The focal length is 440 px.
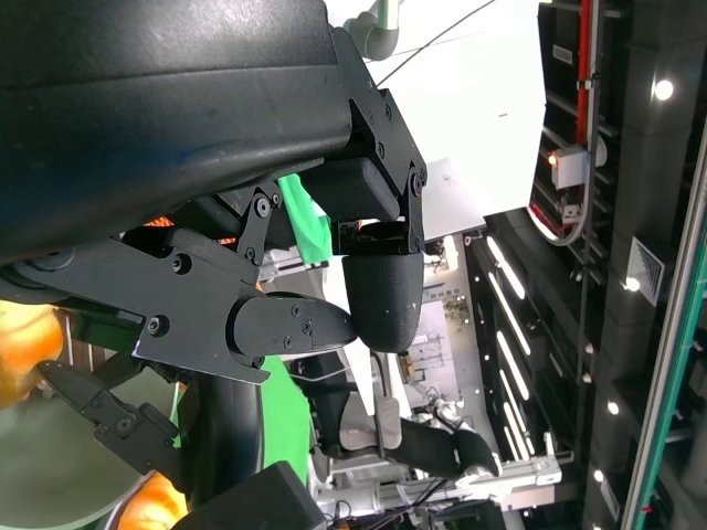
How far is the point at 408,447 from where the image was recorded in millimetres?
2064

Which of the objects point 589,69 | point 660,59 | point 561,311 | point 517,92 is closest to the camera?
point 517,92

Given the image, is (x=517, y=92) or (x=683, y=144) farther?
(x=683, y=144)

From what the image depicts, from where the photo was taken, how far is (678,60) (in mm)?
3041

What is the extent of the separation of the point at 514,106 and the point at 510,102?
33 mm

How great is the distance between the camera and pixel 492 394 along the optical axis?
606.5 cm

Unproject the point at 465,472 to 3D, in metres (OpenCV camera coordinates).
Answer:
(0.492, 0.969, 2.016)

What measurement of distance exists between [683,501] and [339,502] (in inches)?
146.83

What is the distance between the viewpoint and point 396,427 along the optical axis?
1.967m

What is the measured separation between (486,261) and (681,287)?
9.942ft

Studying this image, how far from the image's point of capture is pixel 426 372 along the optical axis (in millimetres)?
5895

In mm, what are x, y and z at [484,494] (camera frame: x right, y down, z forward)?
(716, 1325, 2484)

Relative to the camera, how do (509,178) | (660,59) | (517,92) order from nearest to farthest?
(517,92) → (509,178) → (660,59)

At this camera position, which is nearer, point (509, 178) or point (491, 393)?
point (509, 178)

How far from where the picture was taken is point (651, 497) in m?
4.822

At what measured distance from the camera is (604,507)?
5.570m

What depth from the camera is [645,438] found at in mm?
4173

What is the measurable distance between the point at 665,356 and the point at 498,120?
277.8 centimetres

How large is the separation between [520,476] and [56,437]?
255.7cm

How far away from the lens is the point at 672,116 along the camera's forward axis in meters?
3.279

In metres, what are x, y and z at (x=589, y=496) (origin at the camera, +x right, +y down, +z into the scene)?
(3.104, 3.133, 5.792)

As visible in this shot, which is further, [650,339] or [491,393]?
[491,393]

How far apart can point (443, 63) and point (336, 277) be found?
1105mm
